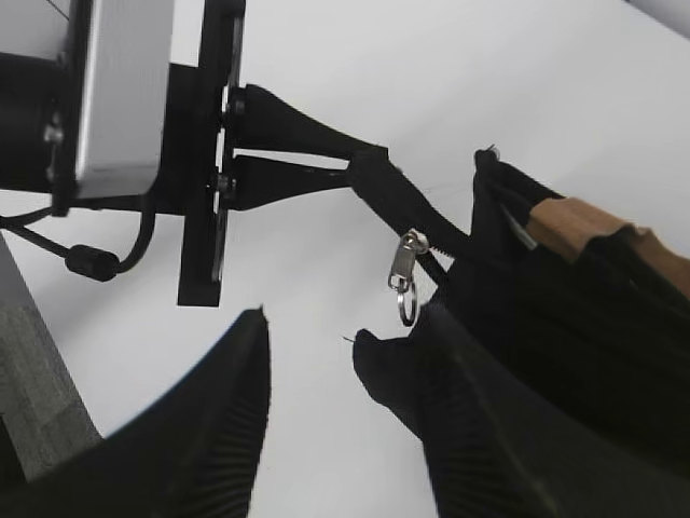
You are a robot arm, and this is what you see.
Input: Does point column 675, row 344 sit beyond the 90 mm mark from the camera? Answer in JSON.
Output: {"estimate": true}
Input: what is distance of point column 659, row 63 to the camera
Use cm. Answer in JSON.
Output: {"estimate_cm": 41.1}
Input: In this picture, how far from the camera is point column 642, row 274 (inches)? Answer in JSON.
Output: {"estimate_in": 8.4}
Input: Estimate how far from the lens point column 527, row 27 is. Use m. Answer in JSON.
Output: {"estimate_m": 0.455}
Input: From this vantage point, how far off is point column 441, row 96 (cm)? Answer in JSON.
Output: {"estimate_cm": 45.9}
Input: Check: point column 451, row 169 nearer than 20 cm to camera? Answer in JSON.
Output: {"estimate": false}
